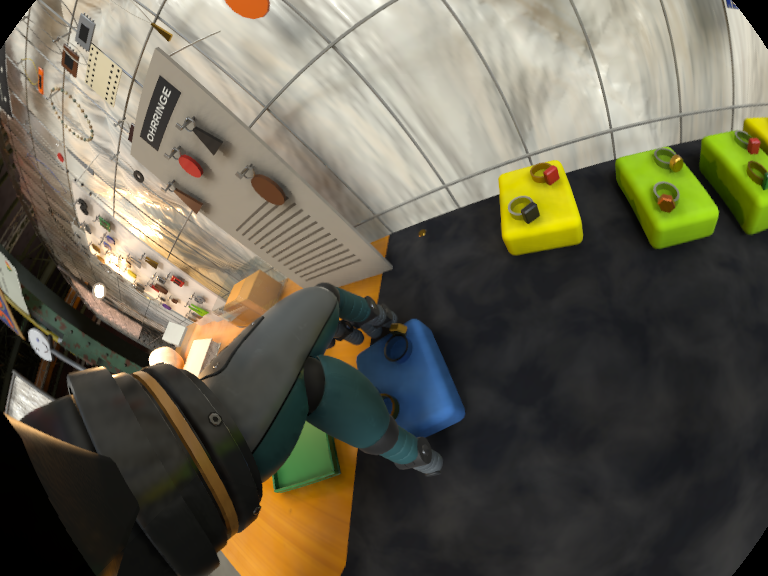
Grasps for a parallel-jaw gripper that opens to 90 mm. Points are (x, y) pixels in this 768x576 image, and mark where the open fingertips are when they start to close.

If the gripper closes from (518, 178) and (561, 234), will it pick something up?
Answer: No

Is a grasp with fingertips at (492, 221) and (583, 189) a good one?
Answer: Yes

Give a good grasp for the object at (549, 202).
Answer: [[494, 218], [585, 198]]

